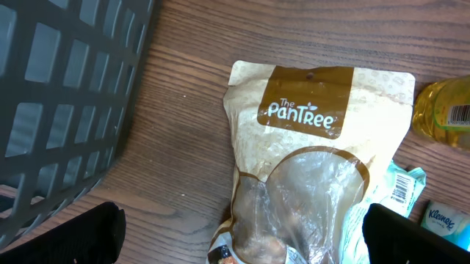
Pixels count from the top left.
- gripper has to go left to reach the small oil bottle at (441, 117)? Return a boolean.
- false
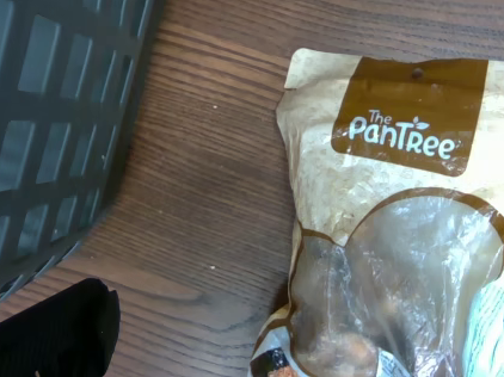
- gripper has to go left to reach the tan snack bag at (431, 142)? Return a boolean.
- false
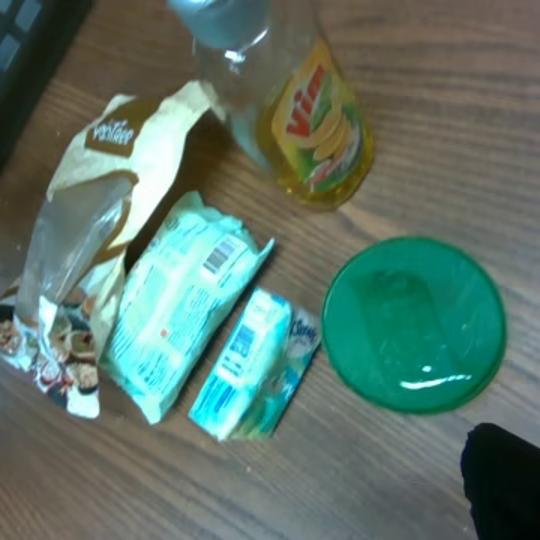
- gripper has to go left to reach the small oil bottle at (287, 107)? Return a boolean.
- false
